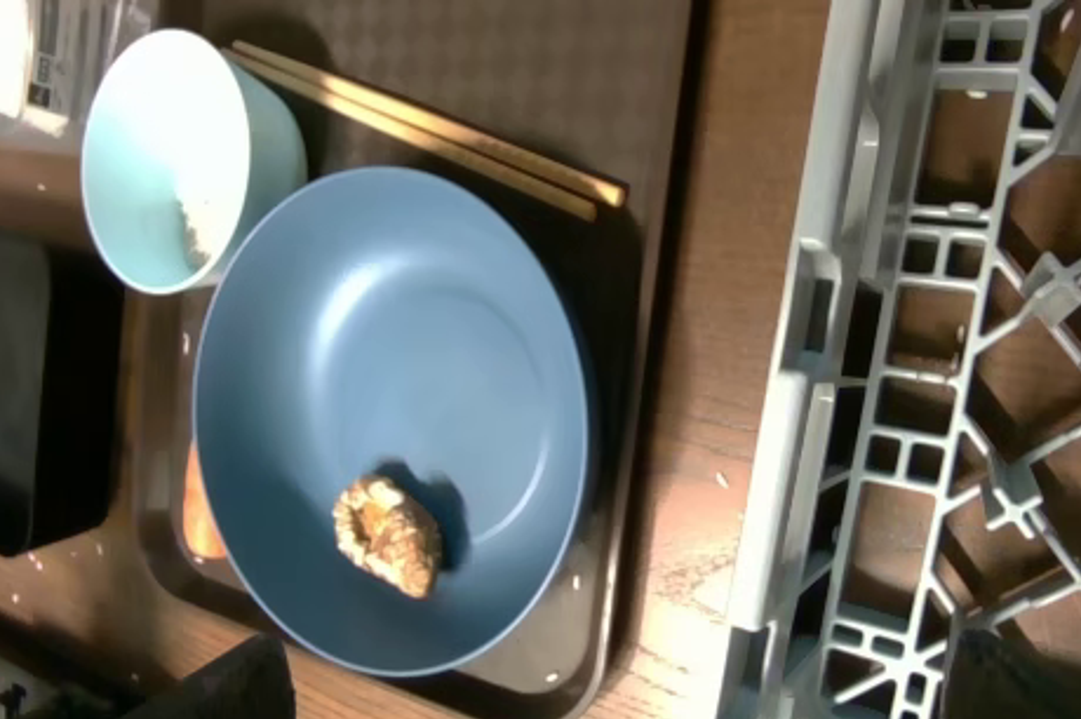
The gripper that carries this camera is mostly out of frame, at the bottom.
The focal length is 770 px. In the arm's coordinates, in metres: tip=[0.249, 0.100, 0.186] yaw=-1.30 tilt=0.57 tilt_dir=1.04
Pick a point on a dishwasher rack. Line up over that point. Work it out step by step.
Dishwasher rack: pixel (873, 426)
Where the gripper would land: (849, 507)
Offset right in the picture ~ 0.007 m
Offset up in the picture ~ 0.028 m
Picture right, in the arm's axes = (cos(yaw), sin(yaw)) = (cos(-1.30), sin(-1.30)) = (0.267, -0.964)
Picture up, in the arm's axes = (-sin(yaw), cos(yaw)) = (0.964, 0.267)
Move = offset right * picture right + offset up * picture up = 0.007 * (0.267, -0.964) + 0.028 * (0.964, 0.267) = (0.029, 0.001) m
Goal = tip + move = (0.249, 0.100) + (0.029, 0.001) = (0.278, 0.101) m
Length of the move = sqrt(0.029**2 + 0.001**2) = 0.029 m
Already lined up (within 0.02 m)? 0.029 >= 0.02, so no
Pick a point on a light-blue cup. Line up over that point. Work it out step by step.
Light-blue cup: pixel (193, 149)
Where the gripper would land: (849, 507)
Offset right in the picture ~ -0.335 m
Offset up in the picture ~ 0.167 m
Picture right, in the arm's axes = (cos(yaw), sin(yaw)) = (cos(-1.30), sin(-1.30)) = (0.267, -0.964)
Picture up, in the arm's axes = (-sin(yaw), cos(yaw)) = (0.964, 0.267)
Move = offset right * picture right + offset up * picture up = -0.335 * (0.267, -0.964) + 0.167 * (0.964, 0.267) = (0.072, 0.368) m
Goal = tip + move = (0.249, 0.100) + (0.072, 0.368) = (0.321, 0.468) m
Length of the move = sqrt(0.072**2 + 0.368**2) = 0.375 m
Already lined up (within 0.02 m)? 0.375 >= 0.02, so no
